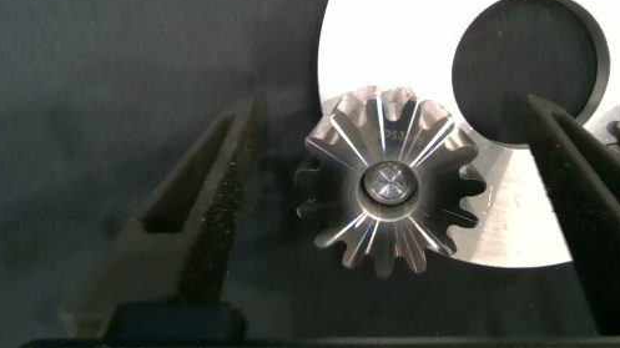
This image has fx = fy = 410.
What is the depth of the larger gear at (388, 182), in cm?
11.1
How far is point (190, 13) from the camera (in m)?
0.136
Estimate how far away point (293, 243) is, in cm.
15.1
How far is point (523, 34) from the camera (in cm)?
13.1
